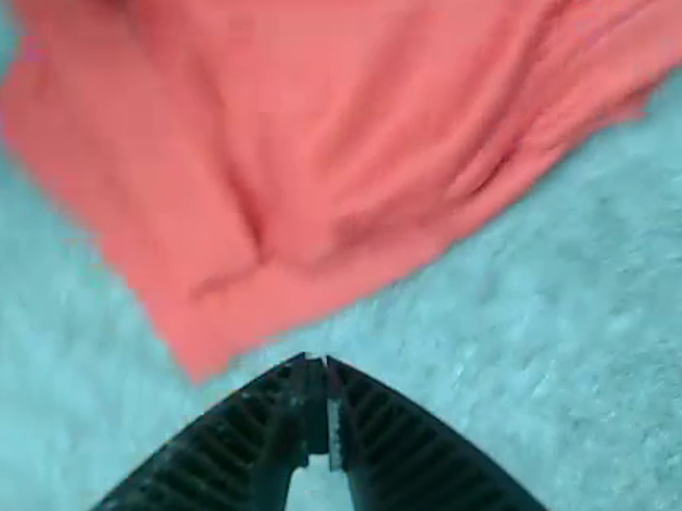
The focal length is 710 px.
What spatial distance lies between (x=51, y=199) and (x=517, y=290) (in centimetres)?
15.6

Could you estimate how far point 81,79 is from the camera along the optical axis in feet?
0.734

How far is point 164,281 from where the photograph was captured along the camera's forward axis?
24.3 cm

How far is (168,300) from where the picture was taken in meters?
0.246

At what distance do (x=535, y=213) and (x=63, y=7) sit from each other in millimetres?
157

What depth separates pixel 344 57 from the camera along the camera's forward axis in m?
0.220

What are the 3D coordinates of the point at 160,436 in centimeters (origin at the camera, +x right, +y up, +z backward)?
(-6.6, -6.6, -26.2)

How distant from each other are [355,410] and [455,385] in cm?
14.1

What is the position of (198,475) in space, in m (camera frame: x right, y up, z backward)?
(-0.020, -0.031, -0.100)

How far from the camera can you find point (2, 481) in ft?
0.887

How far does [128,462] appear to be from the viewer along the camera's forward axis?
0.266 metres

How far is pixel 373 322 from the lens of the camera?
24.6 centimetres

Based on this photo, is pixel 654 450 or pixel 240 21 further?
pixel 654 450

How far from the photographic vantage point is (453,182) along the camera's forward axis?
230mm

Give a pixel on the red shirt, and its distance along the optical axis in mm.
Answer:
[333, 117], 226 mm

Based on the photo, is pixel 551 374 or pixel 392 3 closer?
pixel 392 3
